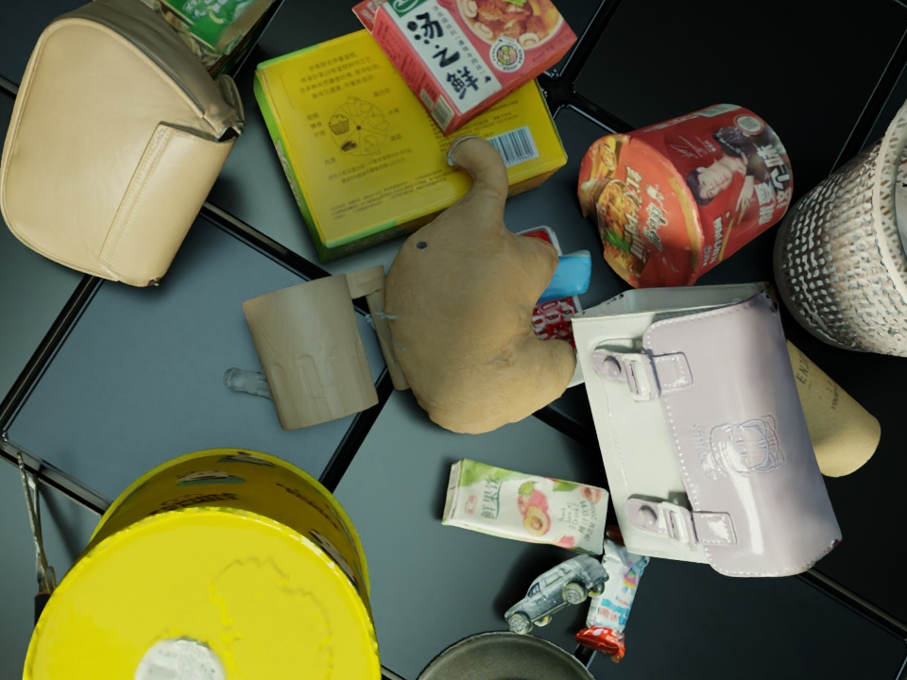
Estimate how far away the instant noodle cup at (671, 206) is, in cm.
68.7
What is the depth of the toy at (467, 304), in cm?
65.5
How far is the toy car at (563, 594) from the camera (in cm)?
67.4
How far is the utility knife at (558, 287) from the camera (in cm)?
70.6
